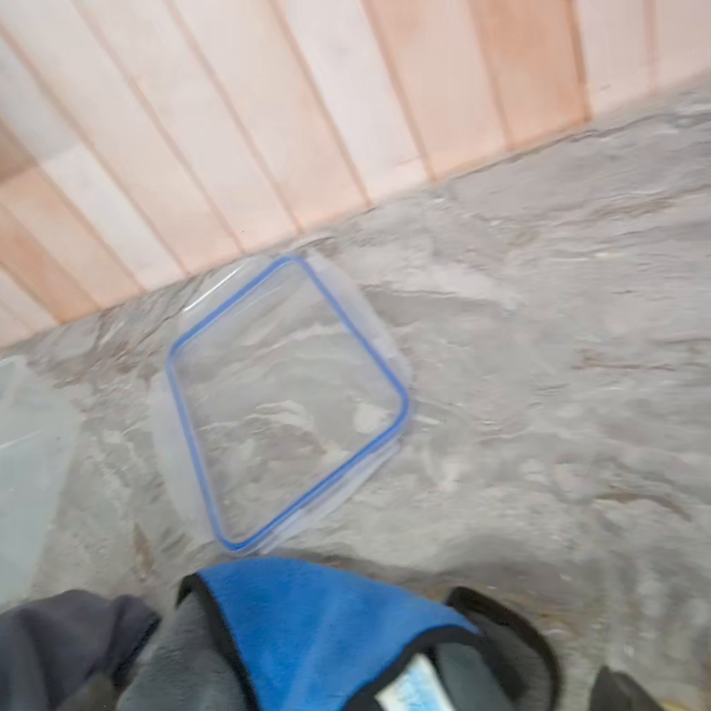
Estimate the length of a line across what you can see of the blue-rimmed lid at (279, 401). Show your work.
Actual span ≈ 17.6 cm
Edge pixels: (193, 467), (381, 323)
Span in the image = √((381 - 193)² + (467 - 323)²) = 237 px
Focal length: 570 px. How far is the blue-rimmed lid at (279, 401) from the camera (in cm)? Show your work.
Depth = focal length × actual span / span in the image = 570 × 17.6 / 237 = 42.3 cm
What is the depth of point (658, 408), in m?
0.296
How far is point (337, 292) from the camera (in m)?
0.474
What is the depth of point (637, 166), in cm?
39.9
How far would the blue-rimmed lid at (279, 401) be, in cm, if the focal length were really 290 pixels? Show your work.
Depth = focal length × actual span / span in the image = 290 × 17.6 / 237 = 21.5 cm
